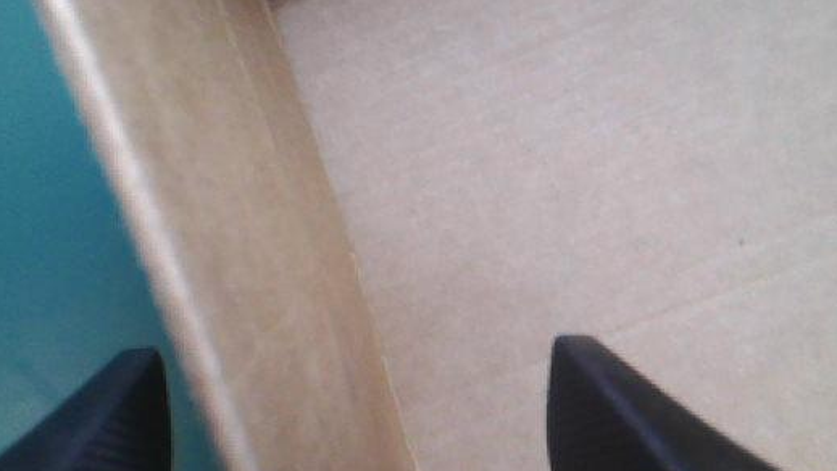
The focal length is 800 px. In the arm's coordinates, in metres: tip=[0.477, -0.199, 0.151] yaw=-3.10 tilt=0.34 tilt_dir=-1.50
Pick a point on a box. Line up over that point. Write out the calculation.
Box: at (439, 107)
Going straight down, the gripper lands at: (358, 320)
Offset right in the image ~ 0.021 m
Offset up in the image ~ 0.048 m
Image right, in the arm's axes = (cos(yaw), sin(yaw)) = (cos(-3.10), sin(-3.10)) = (-0.999, -0.042)
Image up, in the arm's axes = (-sin(yaw), cos(yaw)) = (0.042, -0.999)
Move = offset right * image right + offset up * image up = 0.021 * (-0.999, -0.042) + 0.048 * (0.042, -0.999) = (-0.019, -0.049) m
New position = tip + move = (0.477, -0.199) + (-0.019, -0.049) = (0.458, -0.248) m
Length of the move = sqrt((-0.019)**2 + (-0.049)**2) = 0.053 m
Lined up before the move (within 0.02 m)? 0.053 >= 0.02, so no
